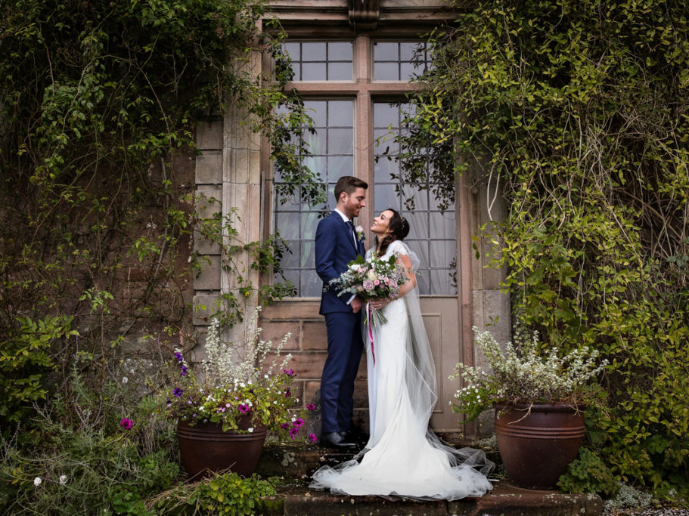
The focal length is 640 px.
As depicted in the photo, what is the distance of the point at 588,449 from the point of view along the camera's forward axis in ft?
14.5

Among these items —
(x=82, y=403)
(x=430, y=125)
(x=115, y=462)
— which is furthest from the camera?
(x=430, y=125)

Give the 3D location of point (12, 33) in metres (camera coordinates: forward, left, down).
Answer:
(4.95, 2.58, -1.75)

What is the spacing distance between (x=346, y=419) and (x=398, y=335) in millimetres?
757

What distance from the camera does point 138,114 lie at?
541cm

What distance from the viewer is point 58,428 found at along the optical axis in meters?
4.24

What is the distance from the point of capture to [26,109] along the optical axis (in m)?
5.31

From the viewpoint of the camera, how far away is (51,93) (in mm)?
4871

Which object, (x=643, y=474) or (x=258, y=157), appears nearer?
(x=643, y=474)

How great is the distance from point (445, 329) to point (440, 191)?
1.23 metres

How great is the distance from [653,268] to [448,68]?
7.57 feet

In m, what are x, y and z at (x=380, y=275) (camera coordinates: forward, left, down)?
(4.68, -0.26, 0.13)

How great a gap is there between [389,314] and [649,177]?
8.27 feet

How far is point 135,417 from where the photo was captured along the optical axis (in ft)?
14.6

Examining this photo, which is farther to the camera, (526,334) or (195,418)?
(526,334)

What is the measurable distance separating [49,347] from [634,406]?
461cm

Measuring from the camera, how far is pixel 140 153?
5343mm

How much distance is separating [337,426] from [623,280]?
7.81 ft

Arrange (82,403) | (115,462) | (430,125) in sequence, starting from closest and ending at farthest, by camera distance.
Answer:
(115,462) → (82,403) → (430,125)

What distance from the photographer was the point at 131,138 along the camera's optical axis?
5.40 metres

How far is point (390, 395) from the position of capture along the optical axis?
15.1 ft

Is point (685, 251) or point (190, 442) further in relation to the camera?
point (685, 251)

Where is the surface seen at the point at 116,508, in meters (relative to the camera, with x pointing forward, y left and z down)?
(3.58, 1.28, 1.41)
